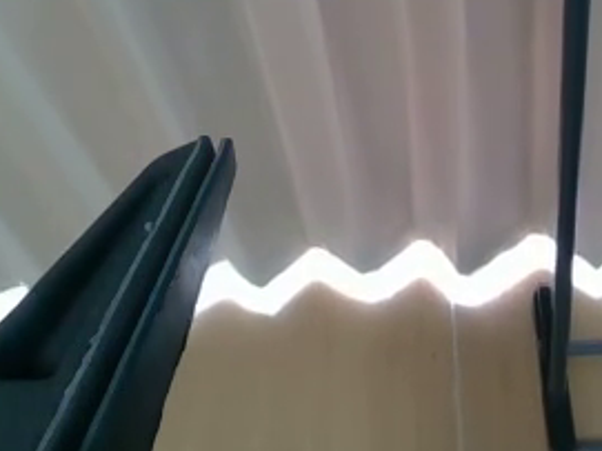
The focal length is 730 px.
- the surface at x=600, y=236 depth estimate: 1.093 m
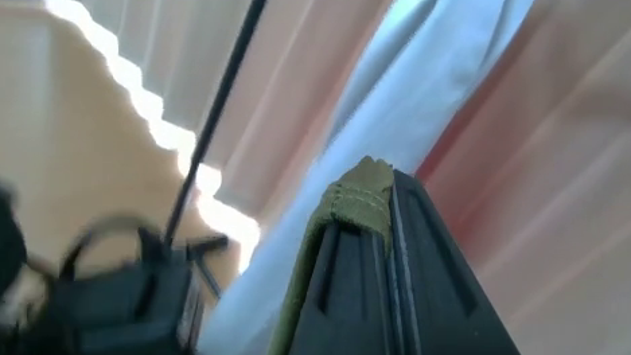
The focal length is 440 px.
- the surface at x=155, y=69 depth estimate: 1.200 m
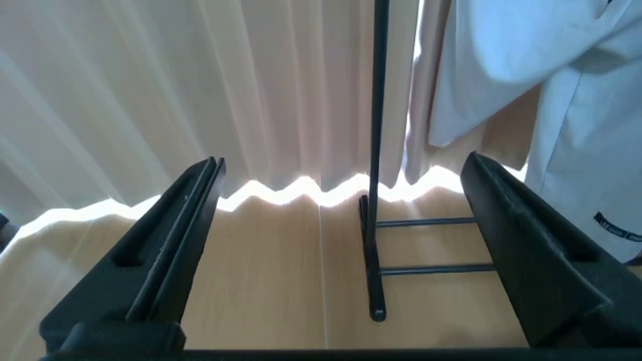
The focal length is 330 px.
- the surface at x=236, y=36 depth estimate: 0.753 m
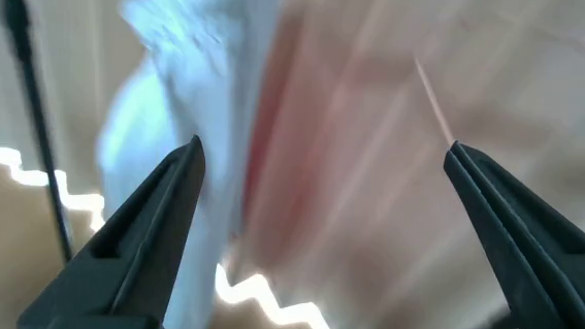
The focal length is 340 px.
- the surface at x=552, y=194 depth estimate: 0.669 m
